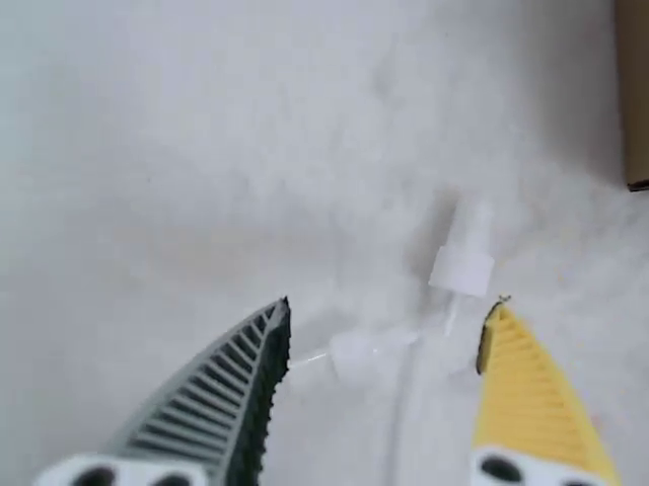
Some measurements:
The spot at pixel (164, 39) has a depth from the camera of 0.23 meters.
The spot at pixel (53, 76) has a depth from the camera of 0.24 meters.
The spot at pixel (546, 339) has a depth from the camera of 0.19 meters.
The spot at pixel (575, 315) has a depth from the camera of 0.19 meters.
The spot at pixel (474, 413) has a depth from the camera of 0.19 meters.
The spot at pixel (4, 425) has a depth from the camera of 0.23 meters.
